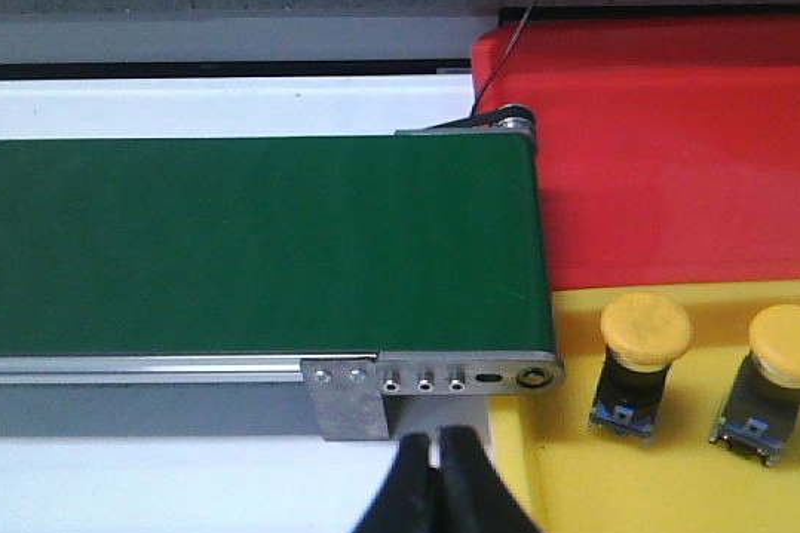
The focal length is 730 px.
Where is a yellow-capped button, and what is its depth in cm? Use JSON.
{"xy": [646, 327], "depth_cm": 30.9}
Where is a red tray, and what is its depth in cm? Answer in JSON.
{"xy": [735, 149], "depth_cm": 49.5}
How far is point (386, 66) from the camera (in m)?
0.572
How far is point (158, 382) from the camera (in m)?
0.327
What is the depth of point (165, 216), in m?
0.373
